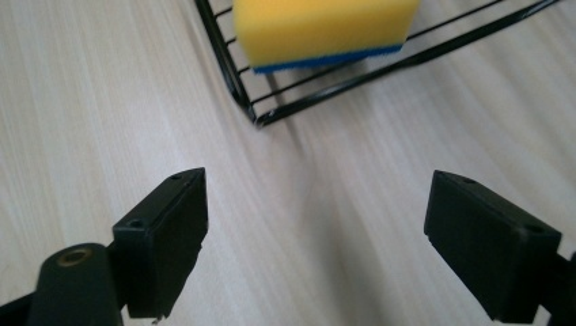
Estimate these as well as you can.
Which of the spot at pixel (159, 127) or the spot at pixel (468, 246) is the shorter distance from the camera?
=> the spot at pixel (468, 246)
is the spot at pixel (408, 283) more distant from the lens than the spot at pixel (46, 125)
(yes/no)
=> no
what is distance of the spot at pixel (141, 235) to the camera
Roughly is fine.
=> 6 cm
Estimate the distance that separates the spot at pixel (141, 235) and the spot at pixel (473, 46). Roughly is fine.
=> 19 cm
